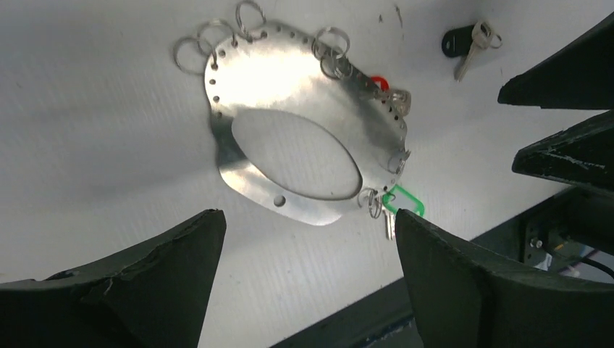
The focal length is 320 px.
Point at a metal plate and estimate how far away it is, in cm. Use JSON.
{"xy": [267, 76], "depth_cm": 20.9}
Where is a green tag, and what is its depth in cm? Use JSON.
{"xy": [397, 199], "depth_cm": 28.1}
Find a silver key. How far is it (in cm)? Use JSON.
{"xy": [482, 34], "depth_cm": 27.0}
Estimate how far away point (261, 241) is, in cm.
24.0
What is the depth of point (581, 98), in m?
0.213
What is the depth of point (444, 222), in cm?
31.6
